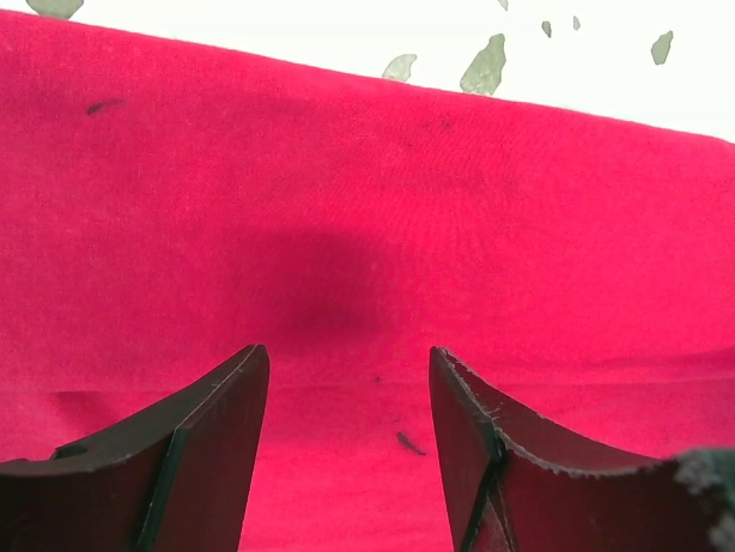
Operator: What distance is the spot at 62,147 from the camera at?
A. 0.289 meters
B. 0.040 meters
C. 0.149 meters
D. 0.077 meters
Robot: C.
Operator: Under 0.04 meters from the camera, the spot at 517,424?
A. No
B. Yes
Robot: A.
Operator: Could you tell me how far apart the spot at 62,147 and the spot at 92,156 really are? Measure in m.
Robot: 0.009 meters
